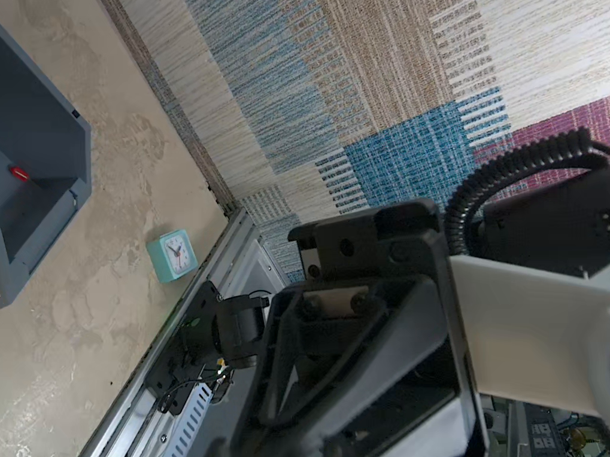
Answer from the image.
Query: How far off is pixel [87, 271] from whoever took this picture? Give it in inches.
Result: It's roughly 18.6 in from the lens.
Query: Range to pixel [164, 325]? Give it in inches.
Result: 21.8 in or so.
Query: What is the Euclidean distance between pixel [55, 372] and pixel [158, 86]? Give it in inches.
Result: The distance is about 19.8 in.
Query: Pixel [87, 271] and pixel [159, 250]: distance? Give it in inches.
Result: My estimate is 4.1 in.
Query: Judging from the image, how far is pixel [164, 325] from pixel [259, 395]? Give it in inches.
Result: About 18.5 in.
Query: How far off is pixel [259, 395] from whoever took this picture? Give it in inches.
Result: Maybe 5.1 in.
Query: Depth ordering question: pixel [55, 372] in front of pixel [159, 250] relative to the camera?
Result: yes
